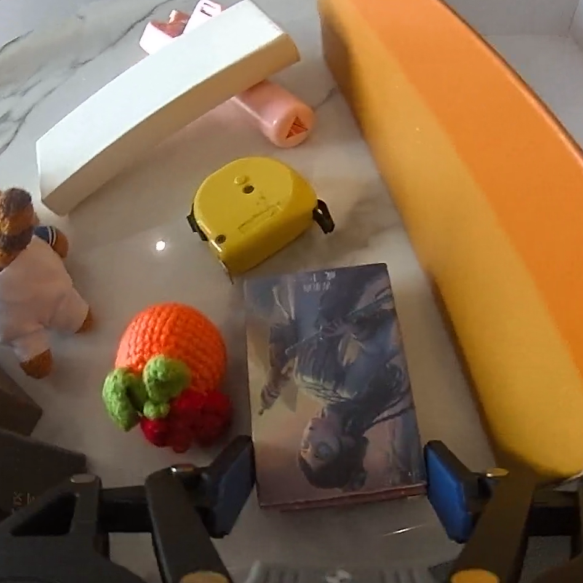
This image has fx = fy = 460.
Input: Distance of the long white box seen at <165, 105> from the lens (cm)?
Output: ~19.5 cm
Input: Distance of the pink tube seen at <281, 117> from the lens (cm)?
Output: ~21.5 cm
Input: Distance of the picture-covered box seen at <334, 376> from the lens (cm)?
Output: ~15.9 cm
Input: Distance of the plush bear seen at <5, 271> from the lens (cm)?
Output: ~14.2 cm
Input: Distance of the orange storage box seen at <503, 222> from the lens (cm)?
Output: ~11.4 cm
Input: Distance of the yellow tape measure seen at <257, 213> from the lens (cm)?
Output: ~19.4 cm
